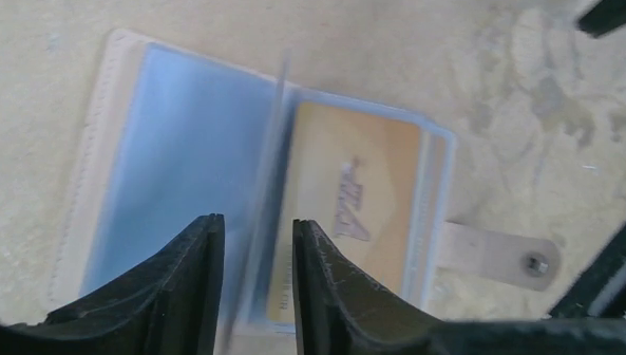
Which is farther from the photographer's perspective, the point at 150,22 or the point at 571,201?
the point at 571,201

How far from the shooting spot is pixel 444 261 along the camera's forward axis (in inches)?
8.76

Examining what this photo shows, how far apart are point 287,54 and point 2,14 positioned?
0.108 m

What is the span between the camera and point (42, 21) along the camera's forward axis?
156mm

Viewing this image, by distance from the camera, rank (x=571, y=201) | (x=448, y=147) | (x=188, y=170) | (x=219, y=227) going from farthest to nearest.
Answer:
(x=571, y=201)
(x=448, y=147)
(x=188, y=170)
(x=219, y=227)

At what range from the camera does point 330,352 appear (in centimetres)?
6.4

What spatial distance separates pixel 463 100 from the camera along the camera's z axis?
22.7 centimetres

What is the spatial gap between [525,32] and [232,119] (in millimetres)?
167

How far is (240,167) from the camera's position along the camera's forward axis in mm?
173

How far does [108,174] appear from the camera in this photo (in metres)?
0.166

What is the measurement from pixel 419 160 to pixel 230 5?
102 millimetres

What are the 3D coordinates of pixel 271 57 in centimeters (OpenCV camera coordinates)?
(-1.8, -5.1, 19.0)

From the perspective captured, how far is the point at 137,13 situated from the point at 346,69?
0.299 ft

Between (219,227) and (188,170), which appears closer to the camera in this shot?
(219,227)

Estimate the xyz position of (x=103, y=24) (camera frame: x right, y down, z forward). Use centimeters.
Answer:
(-8.0, -5.8, 16.4)

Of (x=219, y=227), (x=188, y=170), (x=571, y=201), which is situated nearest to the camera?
(x=219, y=227)

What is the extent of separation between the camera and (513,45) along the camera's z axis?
9.39 inches

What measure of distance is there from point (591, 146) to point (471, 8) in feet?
0.344

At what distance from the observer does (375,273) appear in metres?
0.190

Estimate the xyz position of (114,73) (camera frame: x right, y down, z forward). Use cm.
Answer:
(-7.6, -4.0, 16.6)

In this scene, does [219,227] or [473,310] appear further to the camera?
[473,310]

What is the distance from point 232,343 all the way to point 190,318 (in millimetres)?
95

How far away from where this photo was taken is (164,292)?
0.083m
